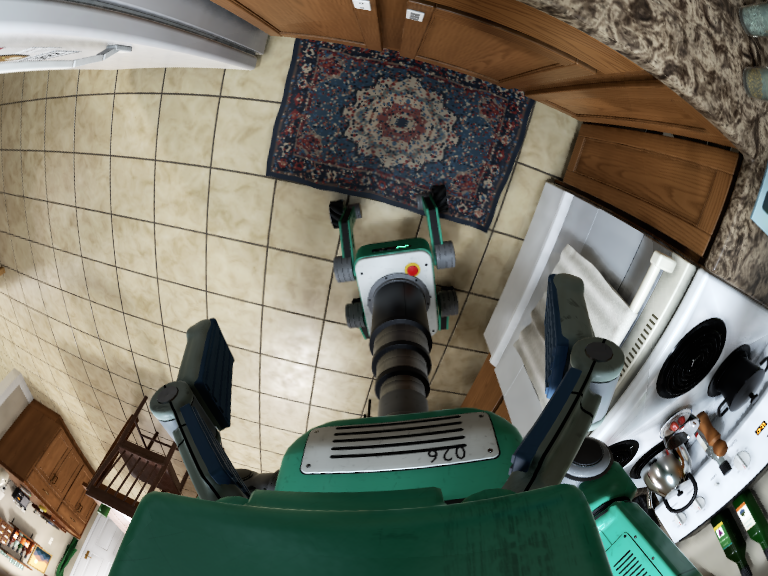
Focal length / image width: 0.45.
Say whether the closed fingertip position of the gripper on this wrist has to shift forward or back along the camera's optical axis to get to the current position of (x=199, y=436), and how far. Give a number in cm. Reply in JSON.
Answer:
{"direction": "back", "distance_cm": 5.5}

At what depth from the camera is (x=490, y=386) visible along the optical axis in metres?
1.392

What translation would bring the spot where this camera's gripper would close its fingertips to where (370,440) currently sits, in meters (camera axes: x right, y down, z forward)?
(-0.018, 0.222, 0.368)

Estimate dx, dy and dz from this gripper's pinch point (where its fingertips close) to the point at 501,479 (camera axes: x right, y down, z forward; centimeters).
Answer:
(16.1, 24.6, 27.0)

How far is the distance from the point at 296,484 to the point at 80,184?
1882 mm

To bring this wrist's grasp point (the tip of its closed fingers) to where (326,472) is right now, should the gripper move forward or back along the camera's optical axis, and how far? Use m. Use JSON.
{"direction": "forward", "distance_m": 0.324}

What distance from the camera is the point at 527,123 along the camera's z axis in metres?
1.159

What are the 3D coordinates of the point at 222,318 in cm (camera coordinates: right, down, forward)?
(-81.9, 15.5, 160.8)

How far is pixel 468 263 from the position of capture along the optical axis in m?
1.446

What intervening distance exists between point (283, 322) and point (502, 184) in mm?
1168

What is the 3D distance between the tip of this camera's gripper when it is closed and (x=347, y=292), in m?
1.406

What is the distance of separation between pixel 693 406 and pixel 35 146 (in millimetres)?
3137

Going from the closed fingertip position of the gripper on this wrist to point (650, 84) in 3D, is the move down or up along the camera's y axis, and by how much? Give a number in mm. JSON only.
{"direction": "up", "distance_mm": 374}

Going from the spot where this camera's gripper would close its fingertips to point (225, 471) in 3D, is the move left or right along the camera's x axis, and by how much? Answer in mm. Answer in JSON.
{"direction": "left", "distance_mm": 33}

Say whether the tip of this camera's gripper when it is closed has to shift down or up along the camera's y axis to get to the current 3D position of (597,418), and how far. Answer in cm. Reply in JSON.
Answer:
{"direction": "down", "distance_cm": 2.3}

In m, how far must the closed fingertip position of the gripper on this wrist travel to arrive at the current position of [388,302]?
0.800

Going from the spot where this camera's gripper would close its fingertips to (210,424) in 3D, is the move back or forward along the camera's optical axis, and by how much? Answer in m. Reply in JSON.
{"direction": "back", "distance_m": 0.032}

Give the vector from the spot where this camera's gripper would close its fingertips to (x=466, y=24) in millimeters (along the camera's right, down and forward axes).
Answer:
(157, -506, 372)

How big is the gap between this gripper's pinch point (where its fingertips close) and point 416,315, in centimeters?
75.4

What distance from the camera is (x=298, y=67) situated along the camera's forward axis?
107.2 centimetres
